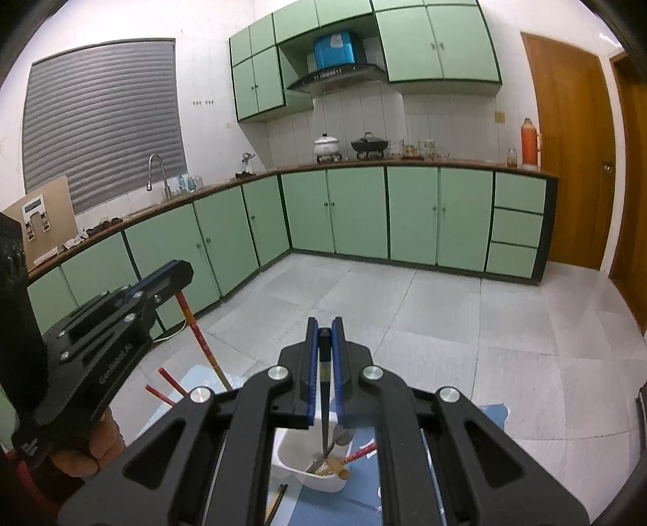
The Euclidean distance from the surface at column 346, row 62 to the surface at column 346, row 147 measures 0.83 metres.
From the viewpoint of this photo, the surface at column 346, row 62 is 1.48 metres away.
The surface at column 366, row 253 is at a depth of 1.93 metres.
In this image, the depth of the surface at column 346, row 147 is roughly 2.13 metres.
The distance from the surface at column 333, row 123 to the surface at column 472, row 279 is 1.82 metres.
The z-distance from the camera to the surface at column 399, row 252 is 1.78 metres.
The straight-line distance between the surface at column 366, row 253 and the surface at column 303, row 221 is 0.61 metres.
